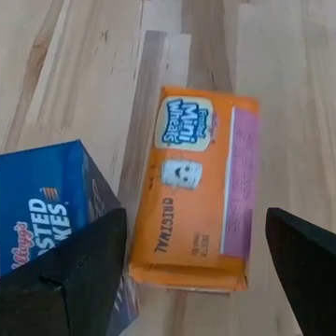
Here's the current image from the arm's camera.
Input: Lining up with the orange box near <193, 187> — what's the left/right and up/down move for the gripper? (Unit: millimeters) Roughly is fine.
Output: Translate 3 mm left and 14 mm up.
